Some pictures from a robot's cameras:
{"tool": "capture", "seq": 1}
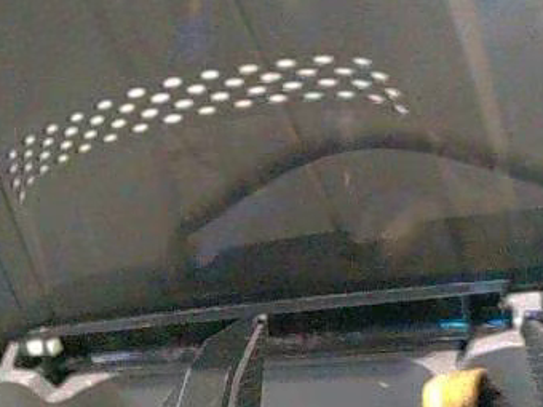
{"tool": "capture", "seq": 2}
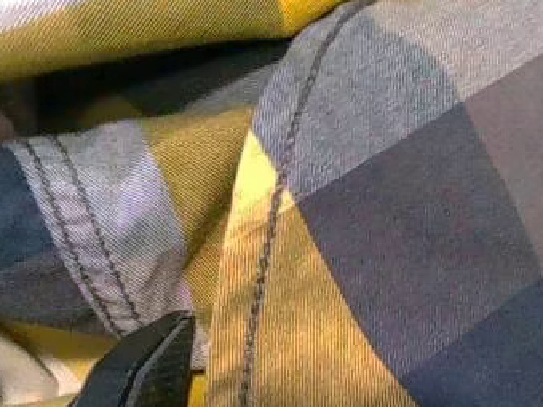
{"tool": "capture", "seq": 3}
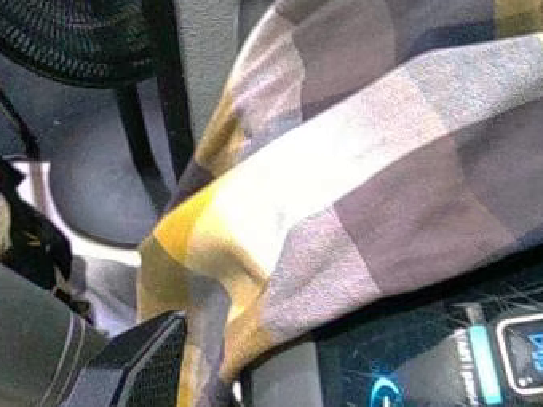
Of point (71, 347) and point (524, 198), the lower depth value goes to point (524, 198).
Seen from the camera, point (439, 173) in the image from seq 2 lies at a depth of 10.9 centimeters.
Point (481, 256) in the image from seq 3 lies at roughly 15.3 centimeters from the camera.
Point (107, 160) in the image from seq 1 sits 39.8 centimeters from the camera.
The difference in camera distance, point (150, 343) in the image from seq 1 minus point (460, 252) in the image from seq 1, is 10.9 centimeters.
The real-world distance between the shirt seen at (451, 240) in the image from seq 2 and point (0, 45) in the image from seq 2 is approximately 7.6 centimeters.
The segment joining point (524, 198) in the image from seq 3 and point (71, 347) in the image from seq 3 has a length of 37.8 centimeters.
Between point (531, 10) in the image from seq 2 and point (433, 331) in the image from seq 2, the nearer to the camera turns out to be point (433, 331) in the image from seq 2.
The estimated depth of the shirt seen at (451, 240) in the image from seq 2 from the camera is 10.9 centimeters.
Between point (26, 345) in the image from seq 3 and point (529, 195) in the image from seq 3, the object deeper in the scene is point (26, 345) in the image from seq 3.
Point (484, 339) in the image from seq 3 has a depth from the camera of 14.6 centimeters.
